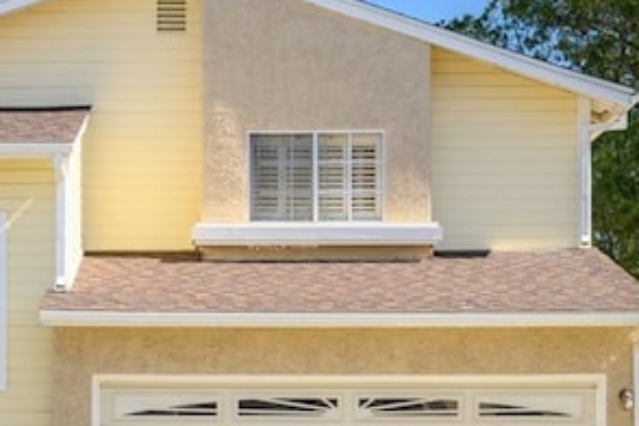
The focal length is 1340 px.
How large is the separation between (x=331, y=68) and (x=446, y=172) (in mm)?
1816

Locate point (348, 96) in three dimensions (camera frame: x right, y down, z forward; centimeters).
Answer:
(33, -133, 1552)

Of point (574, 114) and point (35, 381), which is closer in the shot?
point (35, 381)

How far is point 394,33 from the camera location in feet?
50.8

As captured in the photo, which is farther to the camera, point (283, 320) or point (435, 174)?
point (435, 174)

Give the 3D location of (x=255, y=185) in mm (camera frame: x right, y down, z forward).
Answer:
(-735, -312, 15410)

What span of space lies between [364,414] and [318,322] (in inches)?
49.4

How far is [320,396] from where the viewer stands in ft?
45.8

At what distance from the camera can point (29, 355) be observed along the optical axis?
13.5 metres

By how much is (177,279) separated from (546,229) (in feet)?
14.5

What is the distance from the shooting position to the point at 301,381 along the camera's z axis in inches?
546

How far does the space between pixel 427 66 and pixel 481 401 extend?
3921mm

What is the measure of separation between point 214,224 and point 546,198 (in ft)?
12.7

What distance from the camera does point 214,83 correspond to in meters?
15.2

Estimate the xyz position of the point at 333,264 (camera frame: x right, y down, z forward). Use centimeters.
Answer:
(15, 57, 1513)

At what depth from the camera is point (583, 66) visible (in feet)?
93.7

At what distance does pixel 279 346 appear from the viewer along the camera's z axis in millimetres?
13818

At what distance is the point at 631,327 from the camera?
45.7 feet

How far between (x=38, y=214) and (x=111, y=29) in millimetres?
2803

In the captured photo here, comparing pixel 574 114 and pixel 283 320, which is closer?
pixel 283 320

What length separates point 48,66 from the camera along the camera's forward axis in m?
15.3
